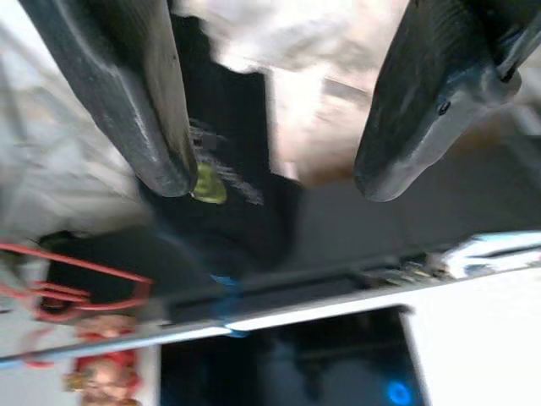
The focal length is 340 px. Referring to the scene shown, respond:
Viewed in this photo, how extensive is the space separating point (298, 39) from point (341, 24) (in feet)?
0.42

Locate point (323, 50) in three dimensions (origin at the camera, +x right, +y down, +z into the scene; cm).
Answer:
(16.8, -49.5, 104.9)

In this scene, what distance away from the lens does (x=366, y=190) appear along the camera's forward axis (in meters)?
0.10

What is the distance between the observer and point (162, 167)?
80 mm

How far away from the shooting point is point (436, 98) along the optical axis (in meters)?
0.06

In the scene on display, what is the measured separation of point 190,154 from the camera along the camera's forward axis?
9.5 cm

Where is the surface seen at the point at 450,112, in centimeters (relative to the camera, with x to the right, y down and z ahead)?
(3.3, -1.8, 6.2)

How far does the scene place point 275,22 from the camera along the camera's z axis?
37.28 inches

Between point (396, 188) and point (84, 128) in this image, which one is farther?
point (84, 128)

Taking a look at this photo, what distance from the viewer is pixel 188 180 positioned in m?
0.10

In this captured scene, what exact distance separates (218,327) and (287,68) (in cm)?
86.2

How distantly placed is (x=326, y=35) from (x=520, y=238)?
2.895 ft

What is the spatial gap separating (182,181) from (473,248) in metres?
1.23

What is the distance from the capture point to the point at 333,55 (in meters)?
1.07

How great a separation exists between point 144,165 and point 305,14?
3.345 feet

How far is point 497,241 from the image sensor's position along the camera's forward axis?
1.07 meters

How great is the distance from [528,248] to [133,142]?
1407 millimetres

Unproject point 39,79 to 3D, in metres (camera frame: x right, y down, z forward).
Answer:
(-0.693, -0.389, 1.013)

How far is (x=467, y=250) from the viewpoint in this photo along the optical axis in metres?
1.11

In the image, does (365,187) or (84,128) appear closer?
(365,187)
